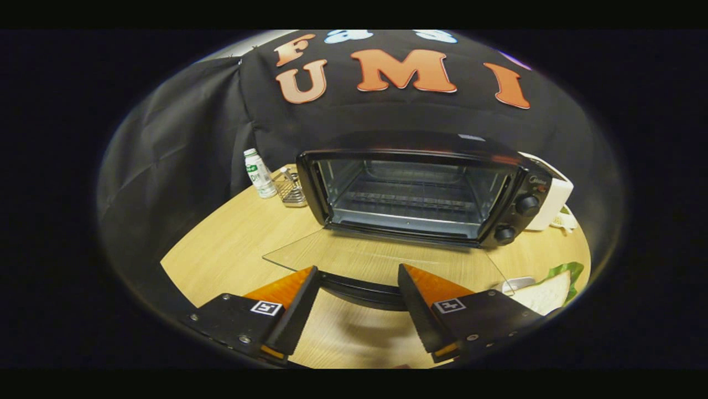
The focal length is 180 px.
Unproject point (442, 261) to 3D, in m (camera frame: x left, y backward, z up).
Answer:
(-0.144, -0.275, -0.108)

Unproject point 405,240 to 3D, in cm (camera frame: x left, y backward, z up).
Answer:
(-8.3, -31.2, -6.8)

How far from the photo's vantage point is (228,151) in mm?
819

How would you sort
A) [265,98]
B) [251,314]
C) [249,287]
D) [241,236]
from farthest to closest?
[265,98] > [241,236] > [249,287] > [251,314]

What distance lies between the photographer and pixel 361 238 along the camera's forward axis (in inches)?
14.10

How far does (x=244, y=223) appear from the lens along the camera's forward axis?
1.521ft

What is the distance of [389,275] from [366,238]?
0.343 feet

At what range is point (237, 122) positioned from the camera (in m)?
0.78

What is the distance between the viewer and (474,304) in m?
0.07

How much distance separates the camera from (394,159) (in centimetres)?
22.5

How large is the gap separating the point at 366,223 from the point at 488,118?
63.5cm

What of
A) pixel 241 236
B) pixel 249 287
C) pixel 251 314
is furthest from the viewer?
pixel 241 236

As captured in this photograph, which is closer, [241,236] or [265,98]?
[241,236]

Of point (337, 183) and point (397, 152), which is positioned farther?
point (337, 183)

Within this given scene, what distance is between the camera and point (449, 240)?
27.3 cm

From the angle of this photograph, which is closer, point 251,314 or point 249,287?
point 251,314

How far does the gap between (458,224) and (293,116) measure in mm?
882

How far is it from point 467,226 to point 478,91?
59.1cm

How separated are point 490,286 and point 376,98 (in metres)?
0.74

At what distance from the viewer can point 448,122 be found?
1.794 ft

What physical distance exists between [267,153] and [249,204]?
61.1 cm

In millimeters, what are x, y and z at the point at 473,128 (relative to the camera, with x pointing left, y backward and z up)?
(-429, -522, 336)

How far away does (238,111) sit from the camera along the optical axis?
2.457 feet
